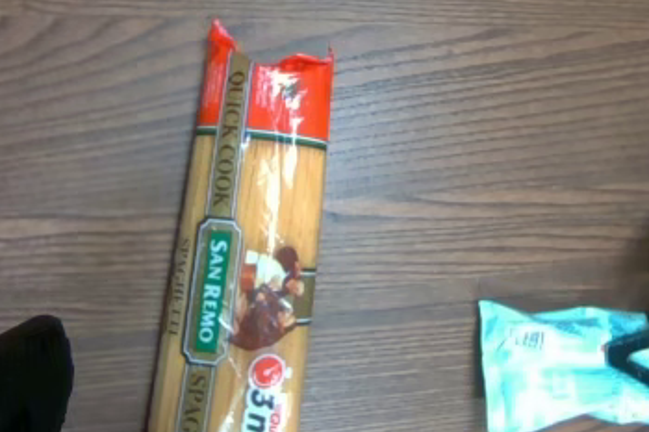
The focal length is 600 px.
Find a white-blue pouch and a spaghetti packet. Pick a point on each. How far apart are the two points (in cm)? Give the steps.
White-blue pouch: pixel (553, 384), depth ≈ 39.7 cm
Spaghetti packet: pixel (229, 384), depth ≈ 32.8 cm
Offset across the image ≈ 20.0 cm
Depth offset = 39.7 - 32.8 = 6.9 cm
Straight-line distance = √(offset across the image² + depth offset²) = √(20.0² + 6.9²) = 21.2 cm
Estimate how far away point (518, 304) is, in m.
0.418
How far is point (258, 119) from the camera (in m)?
0.359
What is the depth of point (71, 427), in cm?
33.8
